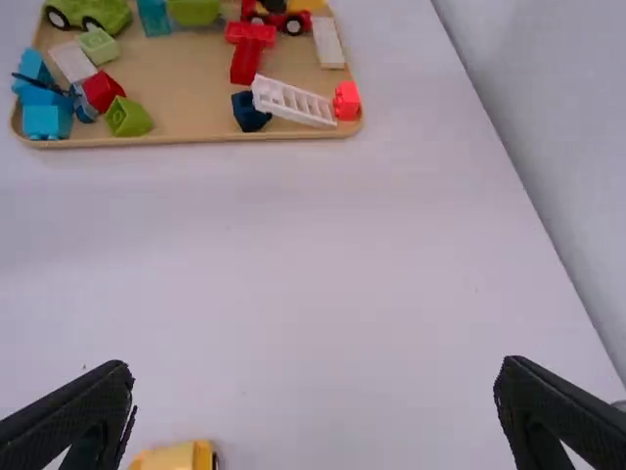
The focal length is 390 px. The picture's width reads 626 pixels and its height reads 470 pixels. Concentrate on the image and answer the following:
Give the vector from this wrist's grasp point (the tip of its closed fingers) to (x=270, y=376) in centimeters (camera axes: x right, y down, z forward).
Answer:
(-3.7, 7.8, 22.0)

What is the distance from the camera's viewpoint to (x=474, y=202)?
1.414 feet

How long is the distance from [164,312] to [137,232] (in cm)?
8.6

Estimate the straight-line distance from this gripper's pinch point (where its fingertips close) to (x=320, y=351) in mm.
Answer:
242

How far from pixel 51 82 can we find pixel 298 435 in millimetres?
437

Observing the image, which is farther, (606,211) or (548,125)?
(548,125)

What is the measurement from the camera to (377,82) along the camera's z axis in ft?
1.666

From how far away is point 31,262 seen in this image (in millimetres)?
336

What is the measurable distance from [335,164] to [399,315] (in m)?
0.180

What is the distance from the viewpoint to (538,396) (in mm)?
78

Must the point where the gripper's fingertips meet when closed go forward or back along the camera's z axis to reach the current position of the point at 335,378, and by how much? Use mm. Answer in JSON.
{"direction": "forward", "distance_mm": 225}

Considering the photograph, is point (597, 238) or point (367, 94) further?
point (367, 94)

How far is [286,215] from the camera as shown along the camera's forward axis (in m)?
0.390

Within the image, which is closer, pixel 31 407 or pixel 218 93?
pixel 31 407

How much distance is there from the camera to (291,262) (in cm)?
36.6

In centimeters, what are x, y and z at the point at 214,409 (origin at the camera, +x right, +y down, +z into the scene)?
(-7.8, 13.3, 29.8)

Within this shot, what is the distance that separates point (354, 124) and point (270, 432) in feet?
1.111

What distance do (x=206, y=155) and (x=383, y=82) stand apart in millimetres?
258

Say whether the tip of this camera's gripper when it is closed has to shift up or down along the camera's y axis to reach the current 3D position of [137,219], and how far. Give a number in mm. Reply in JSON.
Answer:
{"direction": "up", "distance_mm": 54}

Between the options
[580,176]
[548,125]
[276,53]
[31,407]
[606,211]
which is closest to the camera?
[31,407]

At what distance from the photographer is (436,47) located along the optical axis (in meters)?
0.564

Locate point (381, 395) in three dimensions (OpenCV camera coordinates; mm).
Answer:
(56, 129, 318)

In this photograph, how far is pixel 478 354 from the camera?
34.5 cm

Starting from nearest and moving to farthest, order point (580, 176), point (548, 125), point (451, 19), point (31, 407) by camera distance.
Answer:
point (31, 407)
point (580, 176)
point (548, 125)
point (451, 19)

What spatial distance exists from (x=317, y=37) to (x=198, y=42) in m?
0.158

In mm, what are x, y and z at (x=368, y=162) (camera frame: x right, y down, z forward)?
(62, -89, 439)

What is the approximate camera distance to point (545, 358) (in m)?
0.352
